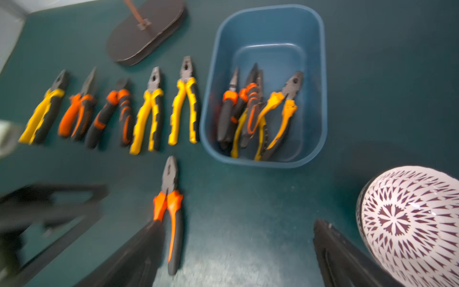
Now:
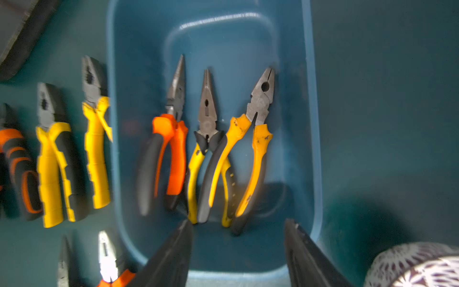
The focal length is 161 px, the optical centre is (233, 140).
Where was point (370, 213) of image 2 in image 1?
[365, 170]
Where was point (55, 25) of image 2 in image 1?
[168, 42]
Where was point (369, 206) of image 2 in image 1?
[364, 165]
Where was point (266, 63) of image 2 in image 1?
[297, 70]
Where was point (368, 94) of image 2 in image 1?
[362, 94]
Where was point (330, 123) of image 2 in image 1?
[336, 109]
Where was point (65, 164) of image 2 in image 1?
[157, 112]
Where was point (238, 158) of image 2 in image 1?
[272, 122]
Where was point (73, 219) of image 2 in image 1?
[152, 148]
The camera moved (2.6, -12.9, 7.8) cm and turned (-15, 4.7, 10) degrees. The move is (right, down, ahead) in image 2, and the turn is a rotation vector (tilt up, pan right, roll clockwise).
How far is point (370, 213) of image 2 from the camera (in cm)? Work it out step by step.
Match in image 1: (365, 170)
Lens distortion: small
With the camera's turn undone = (365, 170) rotated by (15, -4.7, -10) degrees = (344, 106)
Parallax in y = 106 - 213 = -107 px
Pixels from centre = 106 - 140 = -34 px
Depth = (focal length * move down - pixels from centre * move ahead) / parallax = (161 * (-12.9) - (-34) * 7.8) / (-107) = (-2076.9 - (-265.2)) / (-107) = -1811.7 / (-107) = 16.9 cm
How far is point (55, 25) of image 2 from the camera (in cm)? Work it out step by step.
Match in image 1: (168, 42)
Lens distortion: small, but non-square pixels can throw off triangulation
Estimated depth ~ 23.5 cm
